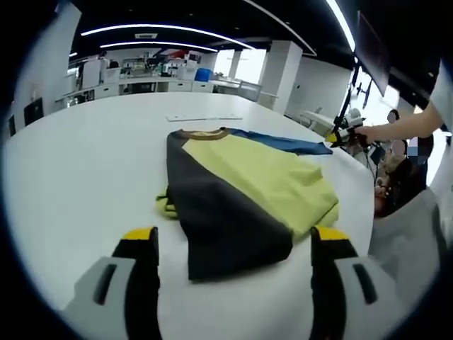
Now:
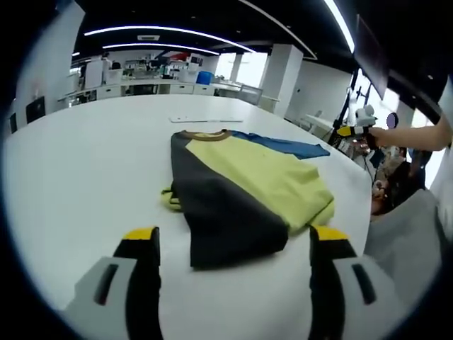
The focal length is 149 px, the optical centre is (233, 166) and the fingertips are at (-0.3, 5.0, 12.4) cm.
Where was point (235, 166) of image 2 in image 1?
[234, 167]
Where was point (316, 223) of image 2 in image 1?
[318, 225]
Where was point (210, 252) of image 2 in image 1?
[209, 263]
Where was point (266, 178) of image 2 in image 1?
[267, 180]
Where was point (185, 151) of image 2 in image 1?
[182, 152]
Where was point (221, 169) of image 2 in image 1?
[220, 171]
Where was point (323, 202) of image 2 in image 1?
[328, 205]
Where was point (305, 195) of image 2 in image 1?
[308, 198]
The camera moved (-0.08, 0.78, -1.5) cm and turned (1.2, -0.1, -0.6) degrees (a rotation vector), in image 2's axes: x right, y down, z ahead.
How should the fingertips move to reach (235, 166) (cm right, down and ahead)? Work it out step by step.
In image 1: (234, 167)
Lens distortion: small
Corrected for the turn = (234, 167) rotated by (-1.2, 0.1, 0.6) degrees = (234, 170)
Disparity in y = 170 − 166 = 4 px, too small to triangulate
Depth by eye ≈ 28.7 cm
Right of the camera = (x − centre x) × depth ÷ focal length = (235 − 233) × 28.7 ÷ 149 = 0.4 cm
Down from the camera = (y − centre y) × depth ÷ focal length = (166 − 166) × 28.7 ÷ 149 = 0.0 cm
Offset = (right, down, depth) − fingertips = (0.4, 0.0, 28.7) − (-0.3, 5.0, 12.4) = (0.7, -5.0, 16.3) cm
Would closing now pinch that exact spot? no
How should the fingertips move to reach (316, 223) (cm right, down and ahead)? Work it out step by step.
In image 1: (318, 225)
Lens distortion: too large to triangulate
Depth by eye ≈ 19.9 cm
Right of the camera ≈ 13.2 cm
Down from the camera ≈ 9.1 cm
Offset = (right, down, depth) − fingertips = (13.2, 9.1, 19.9) − (-0.3, 5.0, 12.4) = (13.5, 4.1, 7.5) cm
Would closing now pinch that exact spot? no
